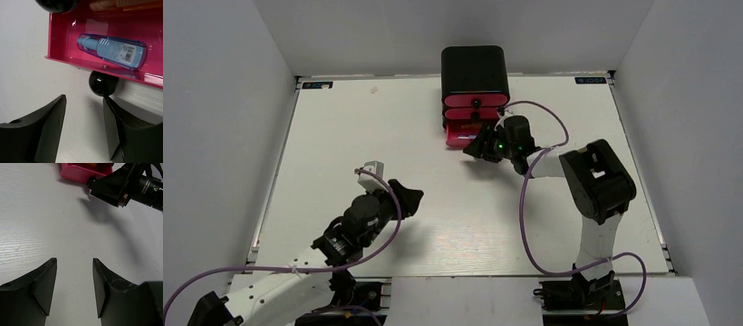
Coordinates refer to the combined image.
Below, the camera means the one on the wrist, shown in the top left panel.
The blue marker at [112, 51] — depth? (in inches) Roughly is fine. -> 5 inches
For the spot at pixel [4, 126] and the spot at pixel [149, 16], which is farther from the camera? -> the spot at pixel [149, 16]
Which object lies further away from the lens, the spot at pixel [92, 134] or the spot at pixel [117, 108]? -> the spot at pixel [92, 134]
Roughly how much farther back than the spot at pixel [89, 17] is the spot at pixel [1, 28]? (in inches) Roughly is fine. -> 11 inches
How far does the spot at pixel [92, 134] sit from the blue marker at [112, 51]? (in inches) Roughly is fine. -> 5 inches
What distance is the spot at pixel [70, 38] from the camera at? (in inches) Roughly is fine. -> 7 inches
